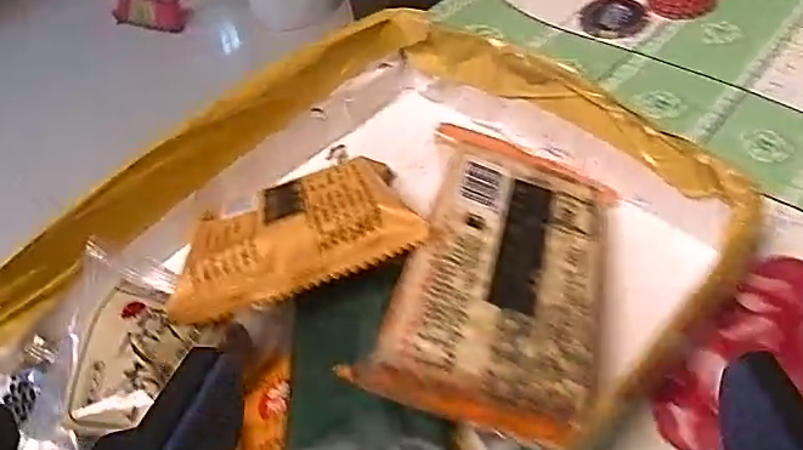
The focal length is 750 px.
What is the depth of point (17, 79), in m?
2.023
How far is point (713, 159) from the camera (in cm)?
24.1
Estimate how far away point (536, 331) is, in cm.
19.9
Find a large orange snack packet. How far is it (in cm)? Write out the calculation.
Pixel: (487, 332)
Edges: (412, 256), (597, 330)
Span in the image = √((597 - 412)² + (330 - 256)²) = 199 px
Actual span ≈ 5.6 cm
Distance from the camera = focal length · actual span / span in the image = 750 · 5.6 / 199 = 21.1 cm
